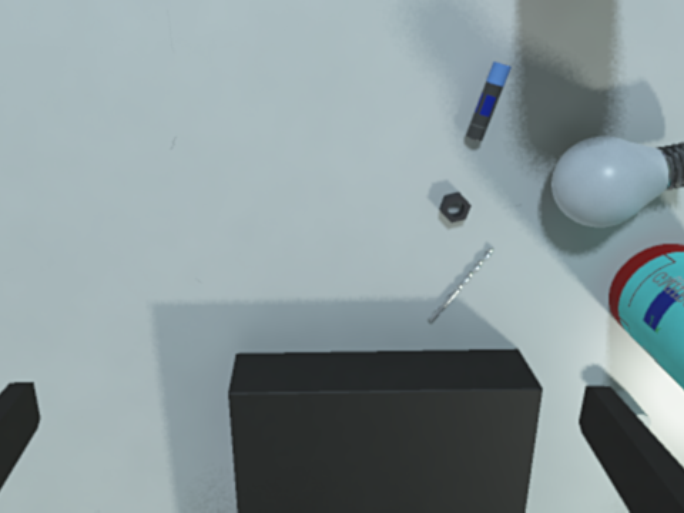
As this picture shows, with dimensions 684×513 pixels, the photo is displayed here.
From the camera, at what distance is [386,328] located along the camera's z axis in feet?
1.408

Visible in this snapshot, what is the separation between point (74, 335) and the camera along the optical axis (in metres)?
0.419

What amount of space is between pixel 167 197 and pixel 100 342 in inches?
4.61

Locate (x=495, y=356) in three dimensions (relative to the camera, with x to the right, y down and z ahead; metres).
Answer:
(0.102, 0.067, 0.429)

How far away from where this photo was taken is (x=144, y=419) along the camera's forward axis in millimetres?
447

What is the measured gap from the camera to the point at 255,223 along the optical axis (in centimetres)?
39.6

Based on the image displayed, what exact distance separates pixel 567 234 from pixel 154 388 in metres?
0.296

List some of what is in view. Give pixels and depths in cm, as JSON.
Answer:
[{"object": "battery", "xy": [488, 101], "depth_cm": 36.6}, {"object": "nut", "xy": [460, 213], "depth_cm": 39.6}, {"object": "bulb", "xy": [624, 177], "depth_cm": 34.6}, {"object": "box", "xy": [384, 431], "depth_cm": 40.0}]

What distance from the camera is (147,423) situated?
0.448 m

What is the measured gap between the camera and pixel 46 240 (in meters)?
0.393

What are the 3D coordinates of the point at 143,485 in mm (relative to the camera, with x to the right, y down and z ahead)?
(-151, 173, 469)

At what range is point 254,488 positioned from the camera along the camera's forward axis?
16.24 inches

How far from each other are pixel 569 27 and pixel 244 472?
1.091 ft

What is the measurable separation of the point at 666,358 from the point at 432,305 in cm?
13.6

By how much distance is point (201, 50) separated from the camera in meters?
0.356
